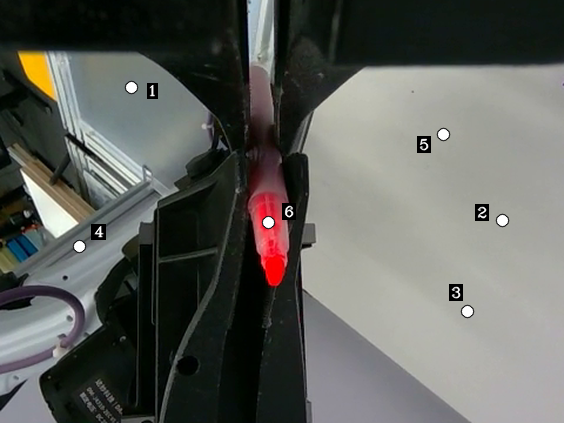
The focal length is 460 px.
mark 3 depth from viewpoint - 55.8 cm
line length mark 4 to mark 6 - 77.9 cm
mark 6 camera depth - 11.4 cm
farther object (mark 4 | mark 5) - mark 4
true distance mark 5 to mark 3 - 23.5 cm
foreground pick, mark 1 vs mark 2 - mark 2
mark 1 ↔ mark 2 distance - 58.8 cm
